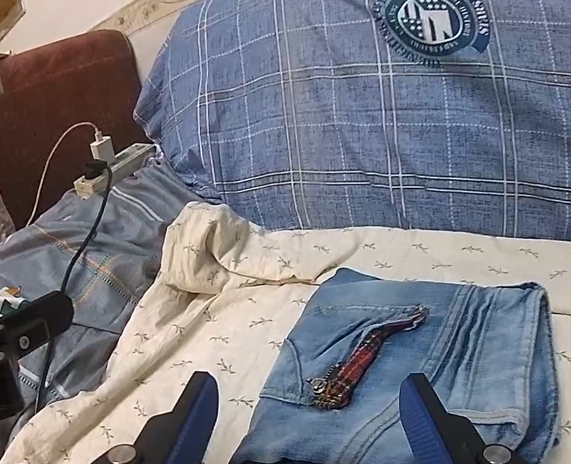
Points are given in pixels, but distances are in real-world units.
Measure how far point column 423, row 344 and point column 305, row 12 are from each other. 49.4 cm
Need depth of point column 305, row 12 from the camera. 52.0 cm
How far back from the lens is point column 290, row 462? 20.4 cm
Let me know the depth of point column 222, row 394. 33.9 cm
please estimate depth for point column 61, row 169 83.0 cm
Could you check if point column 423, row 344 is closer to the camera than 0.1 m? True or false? False
